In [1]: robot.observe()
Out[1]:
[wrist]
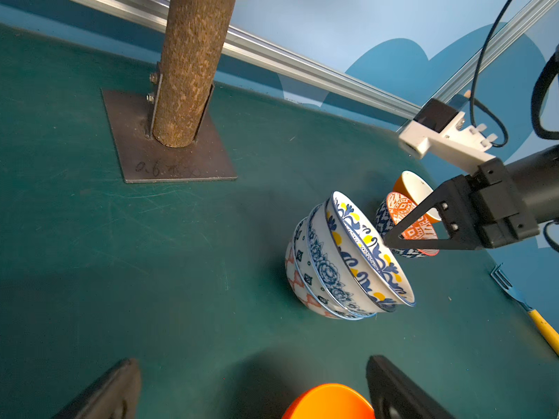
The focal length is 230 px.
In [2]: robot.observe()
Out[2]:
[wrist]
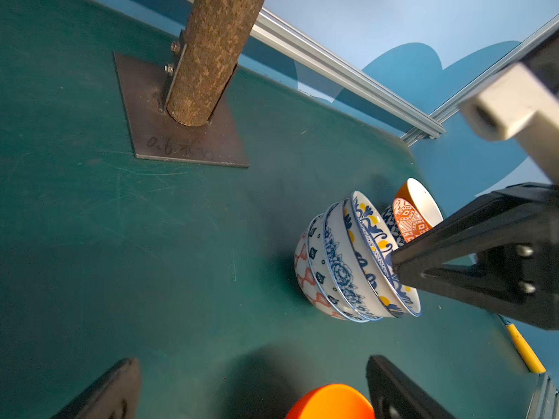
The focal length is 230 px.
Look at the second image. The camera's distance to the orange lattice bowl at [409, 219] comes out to eighteen inches.
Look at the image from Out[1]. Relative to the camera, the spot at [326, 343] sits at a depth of ten inches.
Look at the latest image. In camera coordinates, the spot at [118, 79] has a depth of ten inches.
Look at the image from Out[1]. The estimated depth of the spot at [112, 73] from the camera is twelve inches.
